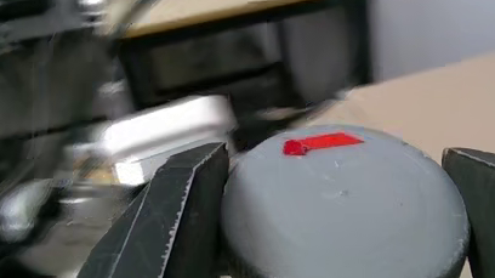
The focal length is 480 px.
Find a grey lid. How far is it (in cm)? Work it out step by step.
Pixel: (345, 238)
Opposite edges: (222, 231), (468, 231)
Size in pixels = 468 - 222 = 246 px
True size ≈ 4.3 cm
Depth = focal length * true size / size in pixels = 480 * 4.3 / 246 = 8.4 cm
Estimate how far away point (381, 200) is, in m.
0.089
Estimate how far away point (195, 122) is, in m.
0.171
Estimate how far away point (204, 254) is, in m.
0.078
